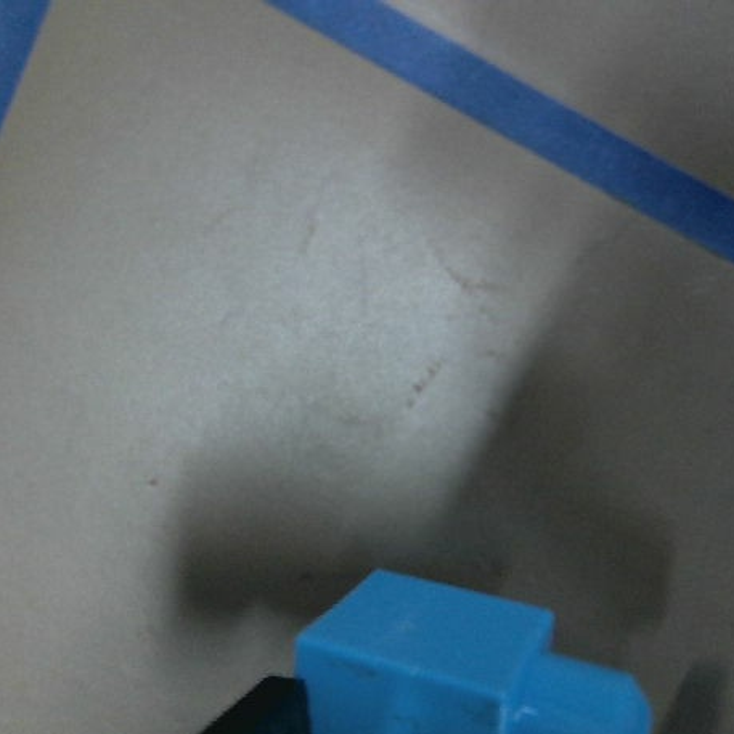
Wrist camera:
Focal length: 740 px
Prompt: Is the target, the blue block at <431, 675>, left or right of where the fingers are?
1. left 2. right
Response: 1

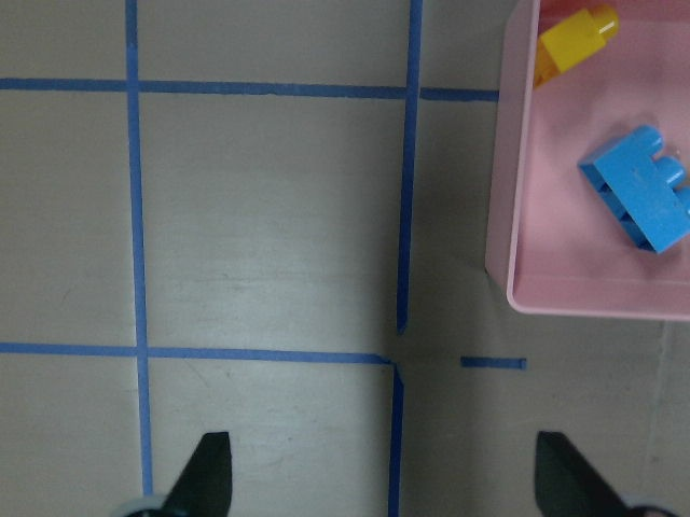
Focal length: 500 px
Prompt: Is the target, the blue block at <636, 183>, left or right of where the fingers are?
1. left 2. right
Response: 2

